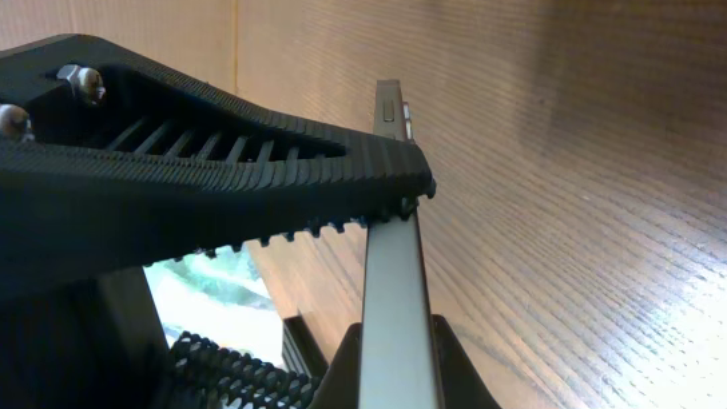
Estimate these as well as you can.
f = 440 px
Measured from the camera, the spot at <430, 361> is 65 mm away.
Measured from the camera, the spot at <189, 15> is 655 mm away.
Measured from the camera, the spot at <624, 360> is 166 mm away.
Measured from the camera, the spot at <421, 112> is 271 mm away.
